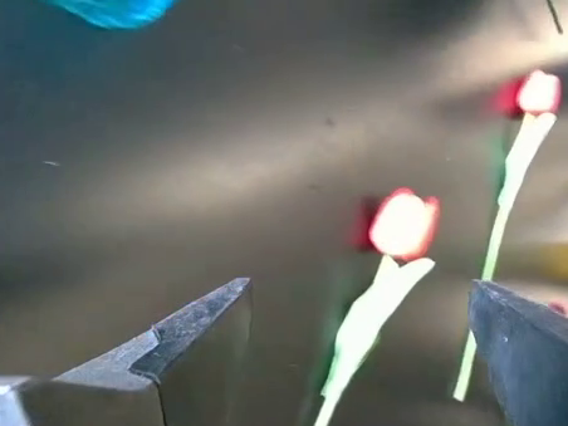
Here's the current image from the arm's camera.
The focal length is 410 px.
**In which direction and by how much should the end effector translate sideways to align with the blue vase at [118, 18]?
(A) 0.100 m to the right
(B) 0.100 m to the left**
B

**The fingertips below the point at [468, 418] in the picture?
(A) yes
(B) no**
B

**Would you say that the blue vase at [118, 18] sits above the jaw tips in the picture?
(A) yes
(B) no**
A

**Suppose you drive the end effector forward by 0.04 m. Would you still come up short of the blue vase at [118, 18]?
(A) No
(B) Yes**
B

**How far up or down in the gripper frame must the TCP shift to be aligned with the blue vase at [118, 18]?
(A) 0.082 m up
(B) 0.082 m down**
A

